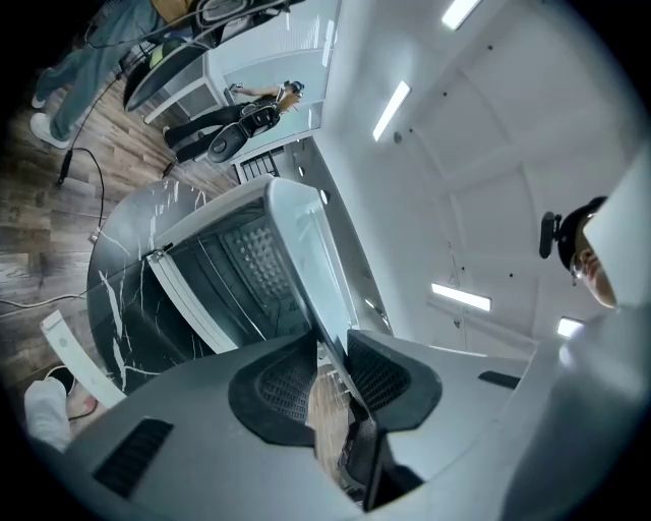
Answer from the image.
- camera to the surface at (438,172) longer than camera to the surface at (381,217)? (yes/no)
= no
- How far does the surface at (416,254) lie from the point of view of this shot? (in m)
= 3.47
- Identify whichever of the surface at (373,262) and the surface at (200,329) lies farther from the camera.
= surface at (373,262)
